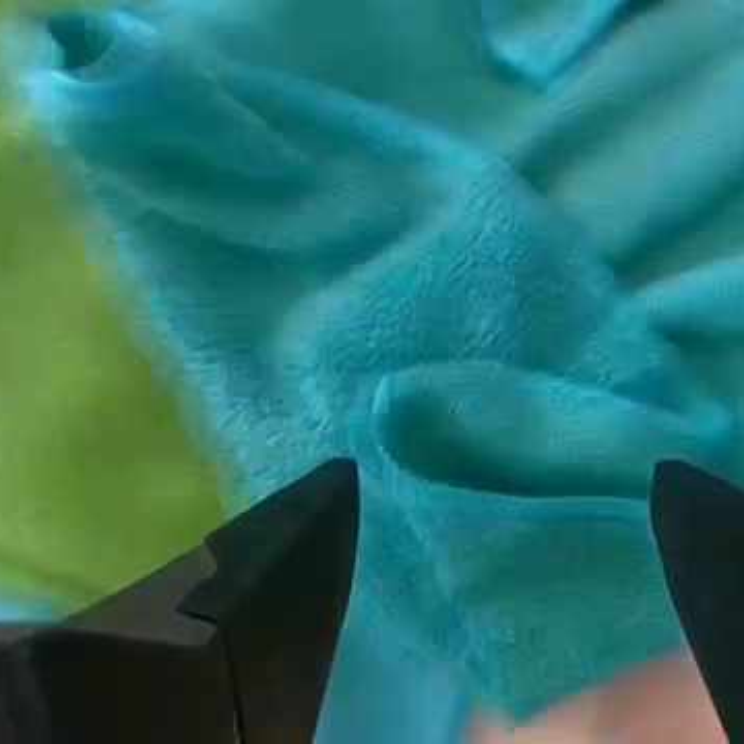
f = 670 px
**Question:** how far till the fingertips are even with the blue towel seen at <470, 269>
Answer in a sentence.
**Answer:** Depth-wise, along the approach, the blue towel seen at <470, 269> lies in front of the fingers by 61 millimeters.

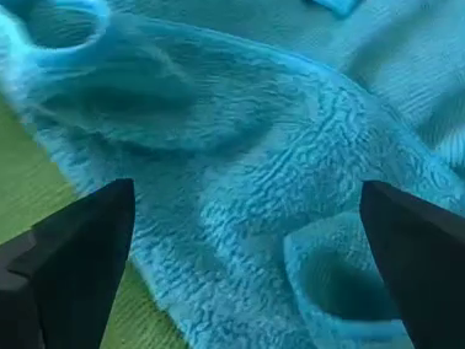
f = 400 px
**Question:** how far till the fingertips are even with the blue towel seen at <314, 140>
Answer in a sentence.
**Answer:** Depth-wise, along the approach, the blue towel seen at <314, 140> lies in front of the fingers by 24 millimeters.

